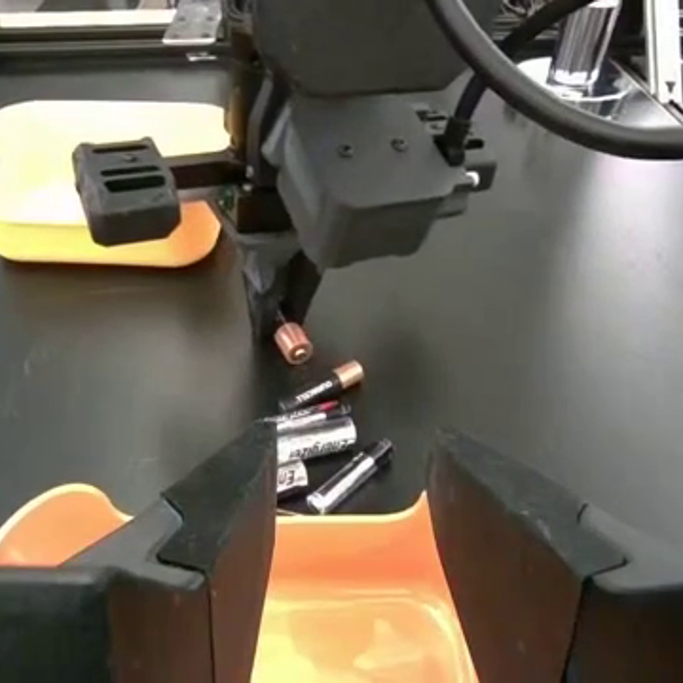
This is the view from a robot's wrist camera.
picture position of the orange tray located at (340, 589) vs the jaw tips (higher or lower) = lower
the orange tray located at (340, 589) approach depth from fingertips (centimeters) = 8
